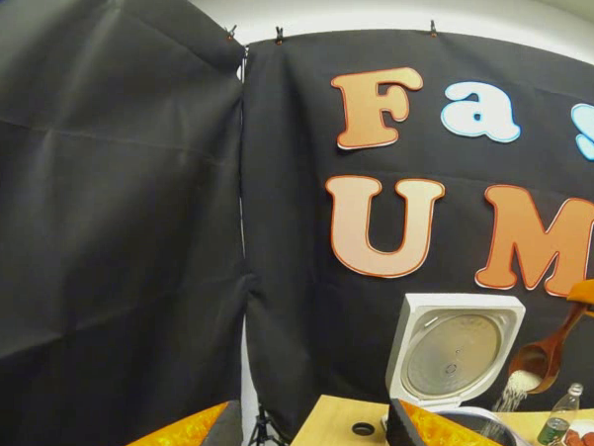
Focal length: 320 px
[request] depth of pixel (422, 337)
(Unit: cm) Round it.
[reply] Roughly 41cm from the viewpoint.
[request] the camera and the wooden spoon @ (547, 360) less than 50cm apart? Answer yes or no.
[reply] yes
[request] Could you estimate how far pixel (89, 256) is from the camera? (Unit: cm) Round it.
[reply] I'd say 47cm.
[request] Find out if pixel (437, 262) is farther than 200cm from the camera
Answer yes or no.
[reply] no
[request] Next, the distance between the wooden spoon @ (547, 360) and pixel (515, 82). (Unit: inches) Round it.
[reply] Around 36in, point to point.
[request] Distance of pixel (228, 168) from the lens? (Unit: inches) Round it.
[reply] 37in.
